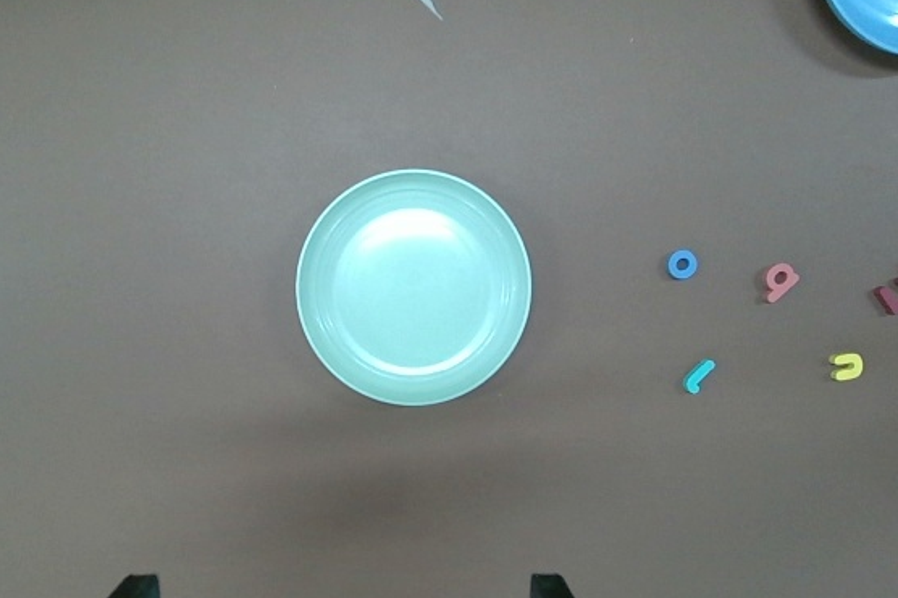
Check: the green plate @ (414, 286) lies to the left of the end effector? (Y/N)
N
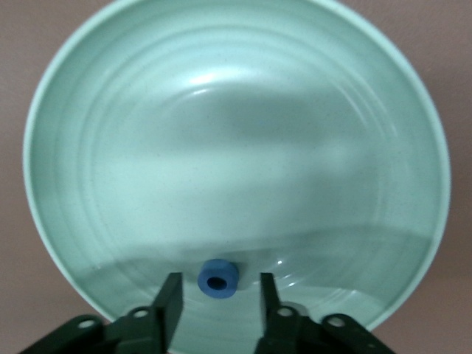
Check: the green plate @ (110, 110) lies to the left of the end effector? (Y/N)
Y
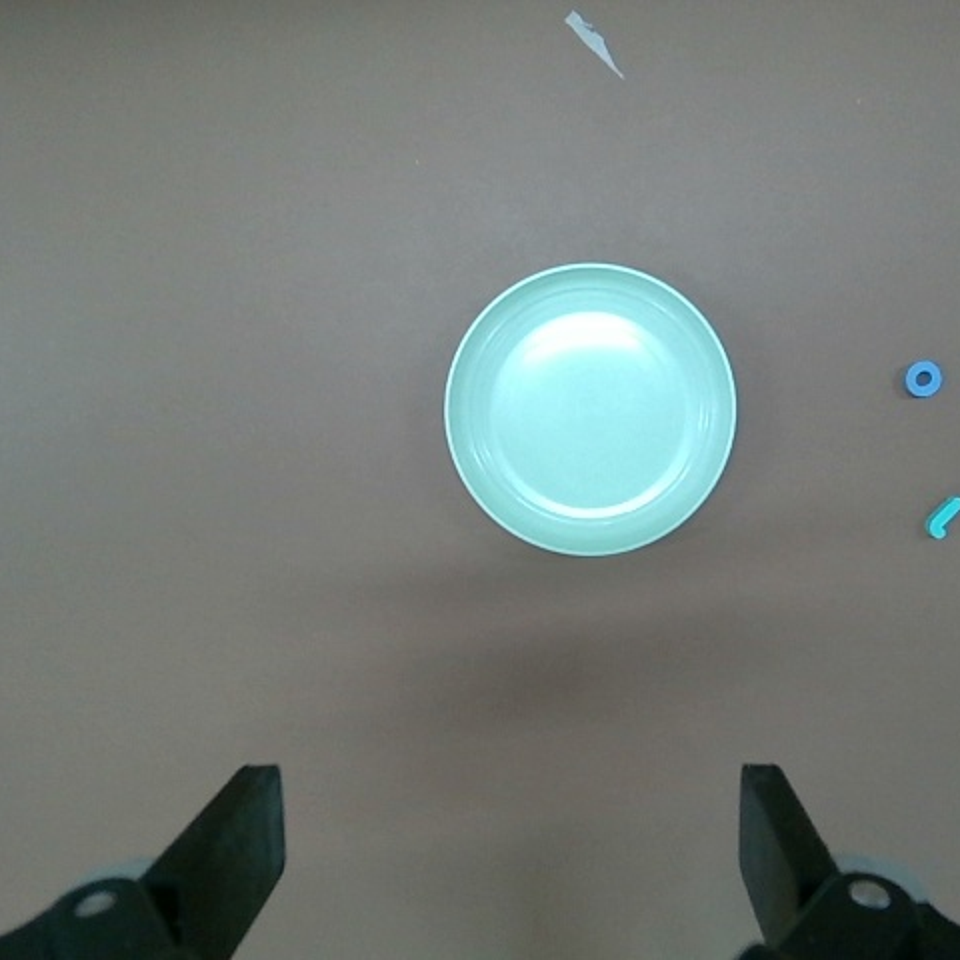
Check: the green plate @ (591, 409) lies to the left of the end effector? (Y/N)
N
